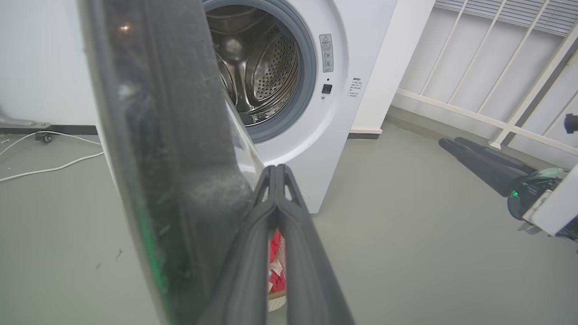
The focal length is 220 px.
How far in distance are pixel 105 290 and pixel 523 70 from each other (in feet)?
7.631

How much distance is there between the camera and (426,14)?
1.050m

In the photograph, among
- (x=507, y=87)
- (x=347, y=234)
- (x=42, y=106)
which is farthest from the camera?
(x=507, y=87)

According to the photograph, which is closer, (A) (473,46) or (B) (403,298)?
(B) (403,298)

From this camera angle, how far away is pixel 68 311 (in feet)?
1.541

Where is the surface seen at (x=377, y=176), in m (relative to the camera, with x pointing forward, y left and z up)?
(1.104, -0.459, -0.104)

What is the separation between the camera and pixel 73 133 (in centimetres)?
99.1

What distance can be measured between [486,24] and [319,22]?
5.320 ft

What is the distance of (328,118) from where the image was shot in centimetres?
58.1

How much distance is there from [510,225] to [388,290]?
2.574ft

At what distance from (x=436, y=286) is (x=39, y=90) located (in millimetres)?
1642

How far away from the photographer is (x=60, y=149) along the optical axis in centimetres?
90.5

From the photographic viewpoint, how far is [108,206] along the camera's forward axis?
2.359ft

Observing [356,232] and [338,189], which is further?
[338,189]

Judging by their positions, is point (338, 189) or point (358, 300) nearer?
point (358, 300)

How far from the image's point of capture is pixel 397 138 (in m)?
1.510

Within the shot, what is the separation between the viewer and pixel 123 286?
535 mm

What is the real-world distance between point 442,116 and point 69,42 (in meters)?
2.289

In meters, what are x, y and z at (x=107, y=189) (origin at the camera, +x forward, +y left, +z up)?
(0.775, 0.637, -0.123)

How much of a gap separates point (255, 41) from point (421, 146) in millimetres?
1271

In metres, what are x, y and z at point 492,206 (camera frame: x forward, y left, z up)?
(1.037, -1.011, -0.252)

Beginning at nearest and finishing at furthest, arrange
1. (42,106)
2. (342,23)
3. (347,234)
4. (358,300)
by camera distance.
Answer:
1. (342,23)
2. (358,300)
3. (347,234)
4. (42,106)

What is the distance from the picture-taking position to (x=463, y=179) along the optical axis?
3.959 feet
